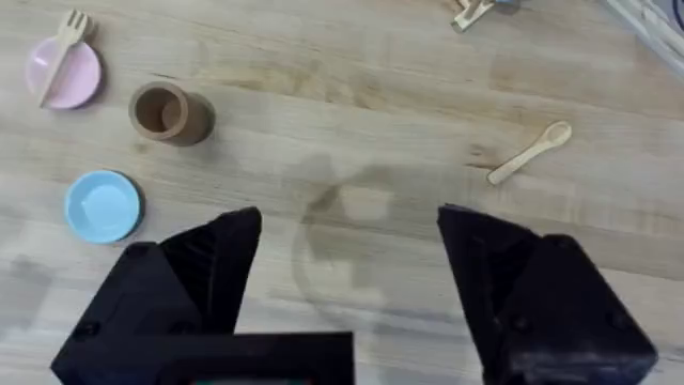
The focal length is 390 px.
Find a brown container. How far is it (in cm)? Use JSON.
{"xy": [169, 116], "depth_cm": 42.3}
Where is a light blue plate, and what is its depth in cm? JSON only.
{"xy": [103, 197], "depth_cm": 42.9}
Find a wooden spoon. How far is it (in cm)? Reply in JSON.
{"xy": [557, 134], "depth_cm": 44.4}
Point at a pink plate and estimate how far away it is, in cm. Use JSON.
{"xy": [77, 81], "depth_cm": 42.9}
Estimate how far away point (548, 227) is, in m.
0.446
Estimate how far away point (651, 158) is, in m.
0.450
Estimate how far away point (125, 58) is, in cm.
43.6
